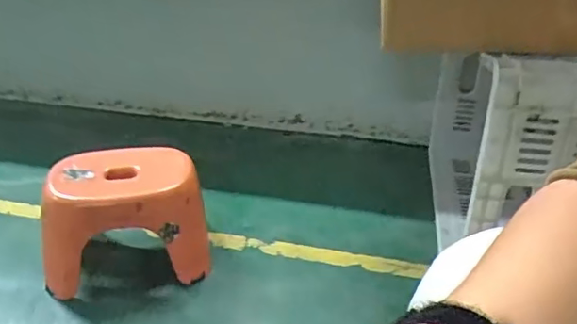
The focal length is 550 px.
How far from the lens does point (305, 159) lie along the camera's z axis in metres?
1.642

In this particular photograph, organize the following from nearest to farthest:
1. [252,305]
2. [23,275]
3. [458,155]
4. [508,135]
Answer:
[508,135]
[252,305]
[23,275]
[458,155]

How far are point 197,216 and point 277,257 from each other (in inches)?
8.46

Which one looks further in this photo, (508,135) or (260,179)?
(260,179)

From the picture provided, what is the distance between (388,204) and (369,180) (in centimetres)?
10.9

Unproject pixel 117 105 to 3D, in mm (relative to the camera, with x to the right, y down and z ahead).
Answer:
(-550, -183, 1758)

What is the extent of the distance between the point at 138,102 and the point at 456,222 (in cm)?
105.3

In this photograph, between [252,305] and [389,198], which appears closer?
[252,305]

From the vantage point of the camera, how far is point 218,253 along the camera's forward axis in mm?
1127

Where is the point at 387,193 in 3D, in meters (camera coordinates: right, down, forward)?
(0.299, 0.096, 1.661)

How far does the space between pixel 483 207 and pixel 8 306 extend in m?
0.857

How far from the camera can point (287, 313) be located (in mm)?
952

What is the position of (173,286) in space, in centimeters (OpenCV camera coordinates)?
(-21.4, 23.2, 101.5)

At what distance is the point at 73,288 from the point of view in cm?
100.1

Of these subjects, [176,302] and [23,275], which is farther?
[23,275]

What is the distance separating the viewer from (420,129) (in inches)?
61.79

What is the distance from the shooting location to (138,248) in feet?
3.742

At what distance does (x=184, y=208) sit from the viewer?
97.6 centimetres

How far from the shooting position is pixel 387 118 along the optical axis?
158.0cm

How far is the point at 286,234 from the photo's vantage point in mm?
1180

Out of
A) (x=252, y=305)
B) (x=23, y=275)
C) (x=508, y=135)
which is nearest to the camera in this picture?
(x=508, y=135)

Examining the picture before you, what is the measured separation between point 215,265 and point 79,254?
254mm

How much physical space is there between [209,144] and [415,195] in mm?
646
